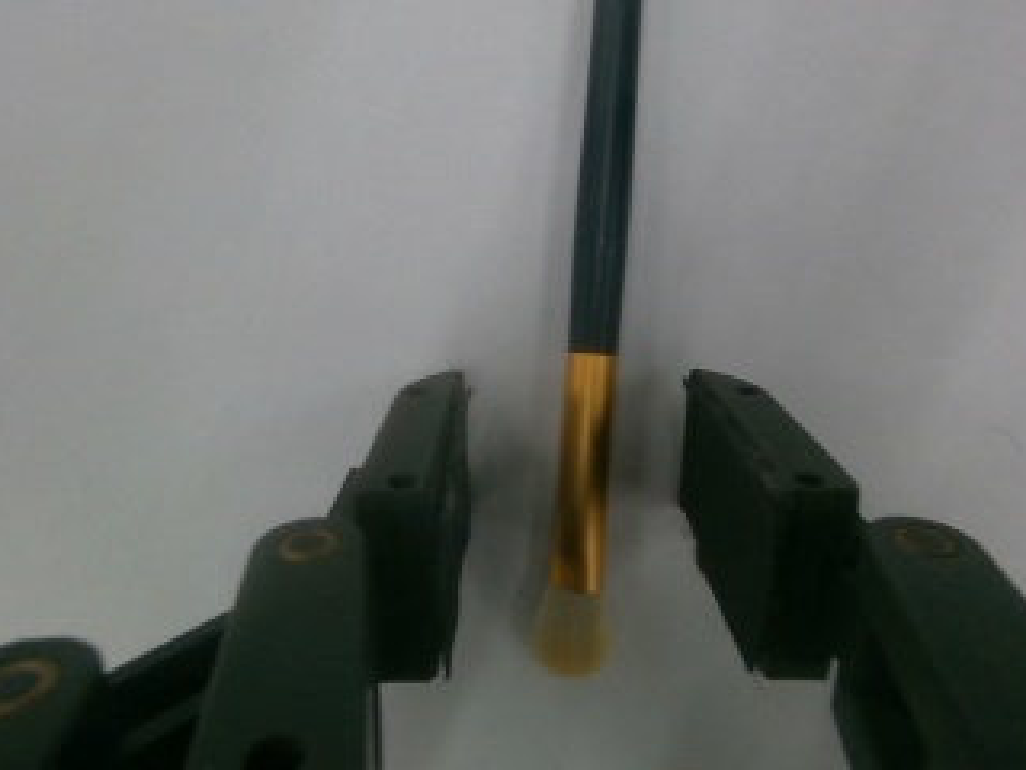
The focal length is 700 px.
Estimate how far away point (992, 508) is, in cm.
11.2
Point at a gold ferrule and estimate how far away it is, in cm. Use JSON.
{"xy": [581, 463], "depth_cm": 10.4}
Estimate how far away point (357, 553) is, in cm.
6.4
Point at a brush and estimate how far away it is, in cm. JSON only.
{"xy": [569, 624], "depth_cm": 10.9}
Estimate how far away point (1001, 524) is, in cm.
11.2
